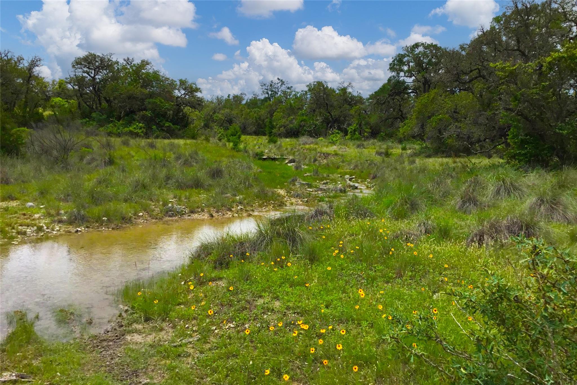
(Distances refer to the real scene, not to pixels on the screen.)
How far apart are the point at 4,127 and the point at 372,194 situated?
52.2 feet

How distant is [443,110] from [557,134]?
14.8m

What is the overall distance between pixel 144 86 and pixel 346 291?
120ft

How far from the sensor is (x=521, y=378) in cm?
248

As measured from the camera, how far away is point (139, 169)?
16.0 metres

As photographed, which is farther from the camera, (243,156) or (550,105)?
(243,156)

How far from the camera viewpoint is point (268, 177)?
18.0m

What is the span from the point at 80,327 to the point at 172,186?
9893 mm

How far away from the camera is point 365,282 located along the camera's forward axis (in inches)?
231

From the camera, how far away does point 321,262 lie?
6746 mm

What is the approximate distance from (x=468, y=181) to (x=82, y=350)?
35.3ft

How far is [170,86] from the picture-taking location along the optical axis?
122 ft

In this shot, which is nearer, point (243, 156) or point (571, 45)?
point (571, 45)

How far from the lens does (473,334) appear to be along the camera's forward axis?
115 inches

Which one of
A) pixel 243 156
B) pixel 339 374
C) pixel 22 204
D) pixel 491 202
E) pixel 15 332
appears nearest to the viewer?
pixel 339 374

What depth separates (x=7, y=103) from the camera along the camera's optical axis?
2544 cm

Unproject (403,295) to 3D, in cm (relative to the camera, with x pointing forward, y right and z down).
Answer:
(529, 168, 151)

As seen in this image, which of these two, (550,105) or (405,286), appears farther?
(550,105)

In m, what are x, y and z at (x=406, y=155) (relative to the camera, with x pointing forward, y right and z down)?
(25.64, 8.35, -2.64)

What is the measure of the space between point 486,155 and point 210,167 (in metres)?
16.1

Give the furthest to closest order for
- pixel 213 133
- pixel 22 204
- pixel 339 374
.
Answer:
pixel 213 133, pixel 22 204, pixel 339 374

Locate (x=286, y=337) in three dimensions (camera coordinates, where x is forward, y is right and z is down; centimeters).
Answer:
(455, -3, 182)

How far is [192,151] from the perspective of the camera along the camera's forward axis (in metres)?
20.7
